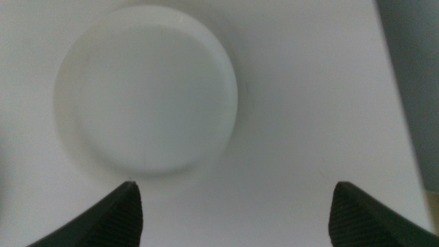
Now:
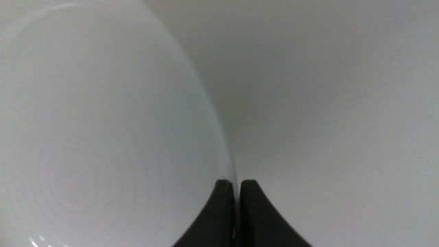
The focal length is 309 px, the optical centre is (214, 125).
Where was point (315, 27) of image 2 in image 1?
[230, 14]
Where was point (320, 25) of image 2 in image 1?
[233, 13]
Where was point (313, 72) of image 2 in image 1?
[230, 37]
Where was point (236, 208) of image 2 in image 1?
on the gripper
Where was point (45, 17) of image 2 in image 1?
out of view
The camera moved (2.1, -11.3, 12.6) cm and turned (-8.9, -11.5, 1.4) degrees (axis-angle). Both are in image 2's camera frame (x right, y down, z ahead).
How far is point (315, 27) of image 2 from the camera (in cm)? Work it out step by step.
In image 1: (230, 14)
Lens distortion: small
Without the rotation = (230, 14) rotated by (8.9, 11.5, -1.4) degrees = (294, -50)
Shift in y = -50 − 27 = -77 px
Pixels from centre = -50 − 125 = -175 px
Depth = (focal length × move down − pixels from centre × move ahead) ÷ shift = (309 × (-11.3) − (-175) × 12.6) ÷ (-77) = (-3491.7 − (-2205)) ÷ (-77) = -1286.7 ÷ (-77) = 16.7 cm
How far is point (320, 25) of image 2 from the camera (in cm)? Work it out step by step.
In image 1: (233, 13)
Lens distortion: small
Without the rotation = (233, 13) rotated by (8.9, 11.5, -1.4) degrees = (297, -52)
Shift in y = -52 − 25 = -77 px
Pixels from centre = -52 − 125 = -177 px
Depth = (focal length × move down − pixels from centre × move ahead) ÷ shift = (309 × (-11.3) − (-177) × 12.6) ÷ (-77) = (-3491.7 − (-2230.2)) ÷ (-77) = -1261.5 ÷ (-77) = 16.4 cm
